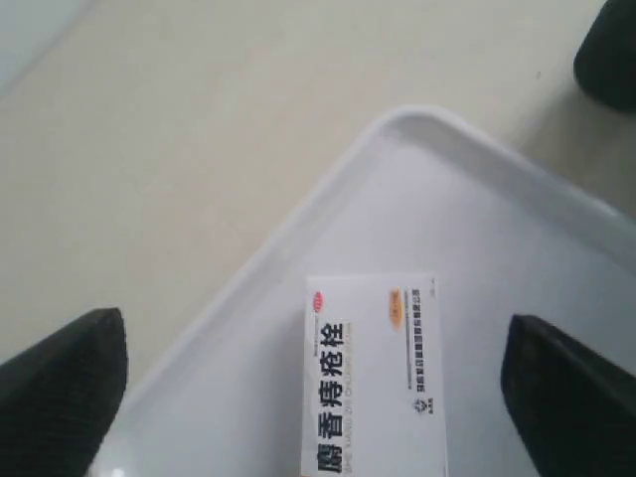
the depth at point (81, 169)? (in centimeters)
I'd estimate 33.1 cm.
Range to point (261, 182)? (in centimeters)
29.1 cm.
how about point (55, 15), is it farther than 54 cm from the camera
No.
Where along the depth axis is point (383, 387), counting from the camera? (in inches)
Somewhere near 7.7 in.
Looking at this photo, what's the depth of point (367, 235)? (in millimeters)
Point (367, 235) sits about 261 mm away.
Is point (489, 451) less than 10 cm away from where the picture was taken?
No.
